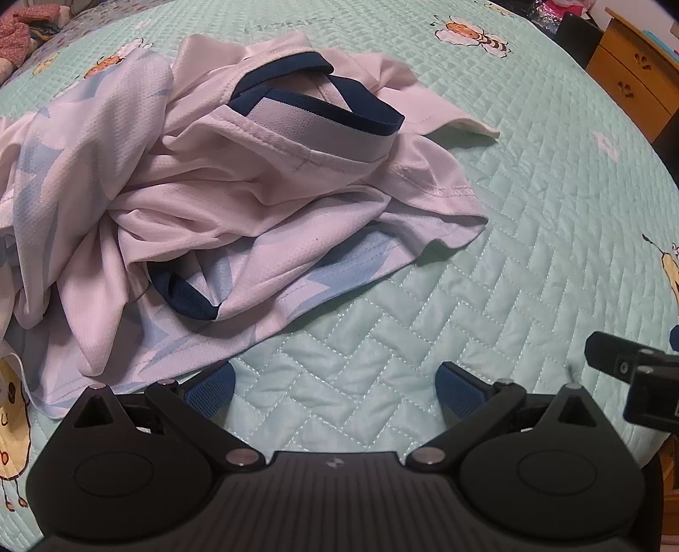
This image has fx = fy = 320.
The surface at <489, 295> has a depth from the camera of 0.163 m.
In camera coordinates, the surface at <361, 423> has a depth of 0.131 m.
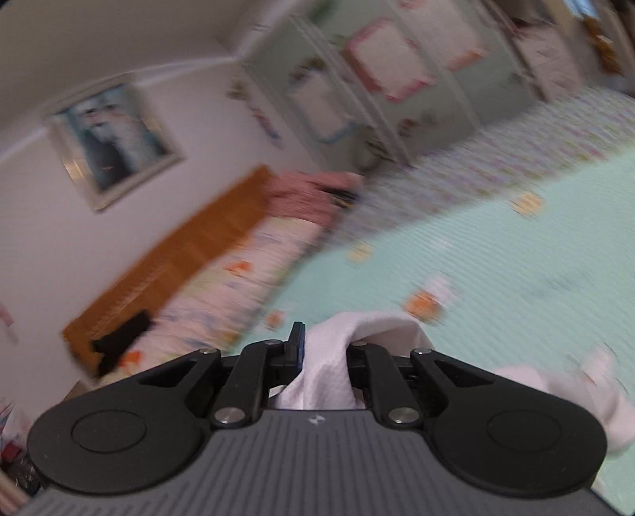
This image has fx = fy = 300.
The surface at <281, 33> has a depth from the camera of 2.078 m.
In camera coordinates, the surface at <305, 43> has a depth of 2.064 m.
